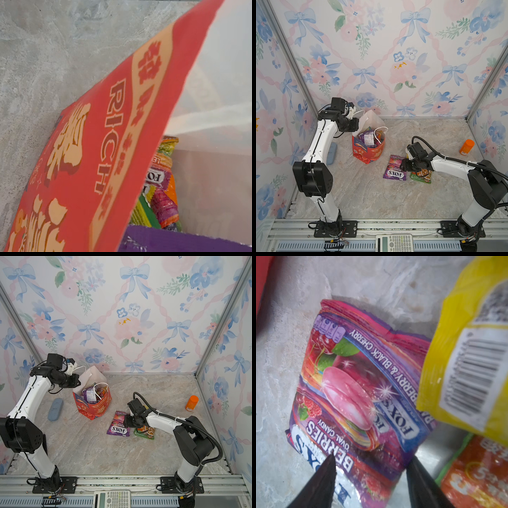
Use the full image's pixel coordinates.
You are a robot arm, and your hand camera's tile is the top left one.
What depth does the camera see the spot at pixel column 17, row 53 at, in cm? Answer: 32cm
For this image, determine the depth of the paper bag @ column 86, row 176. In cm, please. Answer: 11cm
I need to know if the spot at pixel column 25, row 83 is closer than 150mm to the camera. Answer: no
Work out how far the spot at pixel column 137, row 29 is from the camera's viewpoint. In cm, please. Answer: 42cm
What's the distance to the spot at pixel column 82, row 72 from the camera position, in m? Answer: 0.36m
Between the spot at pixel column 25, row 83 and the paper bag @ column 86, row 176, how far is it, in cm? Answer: 26cm
